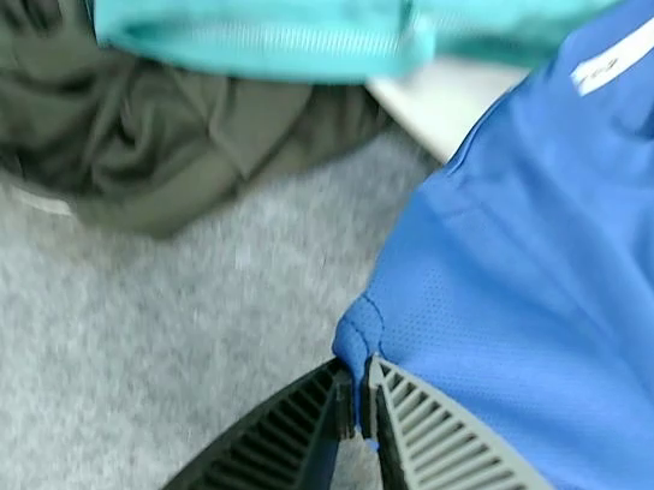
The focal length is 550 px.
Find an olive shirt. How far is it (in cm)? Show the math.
Location: (155, 145)
Endpoints: (142, 233), (193, 73)
Size in pixels = sqrt((193 - 142)^2 + (233 - 73)^2) = 168 px
Actual size ≈ 7.5 cm
Depth = focal length * actual size / size in pixels = 550 * 7.5 / 168 = 24.6 cm
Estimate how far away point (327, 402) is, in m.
0.113
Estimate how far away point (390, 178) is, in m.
0.250
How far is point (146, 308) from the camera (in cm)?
25.5
